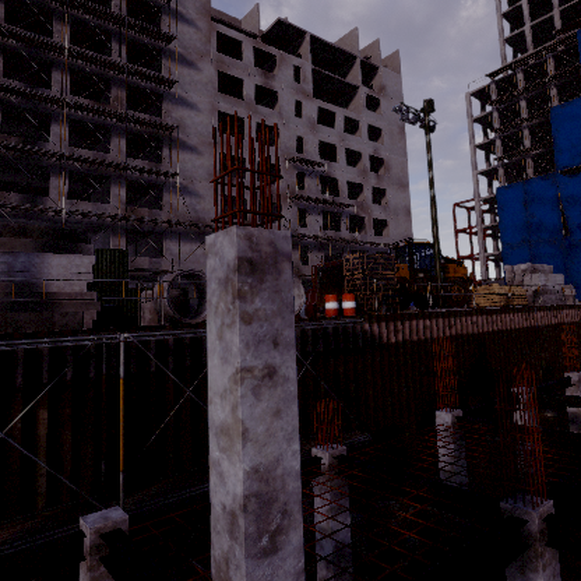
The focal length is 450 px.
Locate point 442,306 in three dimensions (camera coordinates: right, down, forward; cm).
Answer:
(783, 76, 2214)

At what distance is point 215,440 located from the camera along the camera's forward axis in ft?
14.1

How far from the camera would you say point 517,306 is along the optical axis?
84.8 feet

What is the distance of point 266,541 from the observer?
3987 millimetres

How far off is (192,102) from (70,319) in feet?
107

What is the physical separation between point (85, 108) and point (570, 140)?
50036mm

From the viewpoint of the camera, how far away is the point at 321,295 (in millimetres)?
26575

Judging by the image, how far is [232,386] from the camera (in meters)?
4.05

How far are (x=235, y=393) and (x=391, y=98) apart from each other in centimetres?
6089

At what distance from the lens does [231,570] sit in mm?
4038

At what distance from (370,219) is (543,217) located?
21322 mm

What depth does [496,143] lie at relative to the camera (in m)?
57.6

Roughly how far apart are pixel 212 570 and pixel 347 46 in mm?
62289

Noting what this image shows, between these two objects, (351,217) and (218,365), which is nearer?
(218,365)

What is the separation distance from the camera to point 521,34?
59.4m

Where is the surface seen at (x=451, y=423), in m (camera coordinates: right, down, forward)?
(5.06, 4.10, 13.59)

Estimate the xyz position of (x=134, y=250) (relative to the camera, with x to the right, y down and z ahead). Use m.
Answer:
(-14.65, -4.04, 45.16)

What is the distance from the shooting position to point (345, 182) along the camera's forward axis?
50.8 metres

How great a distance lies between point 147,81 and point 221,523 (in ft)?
134

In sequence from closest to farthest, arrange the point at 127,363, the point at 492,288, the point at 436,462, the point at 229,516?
the point at 229,516, the point at 127,363, the point at 436,462, the point at 492,288

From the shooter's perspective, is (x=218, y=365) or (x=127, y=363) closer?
(x=218, y=365)

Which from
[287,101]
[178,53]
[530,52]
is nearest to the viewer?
[178,53]

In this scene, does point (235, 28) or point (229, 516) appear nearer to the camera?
point (229, 516)
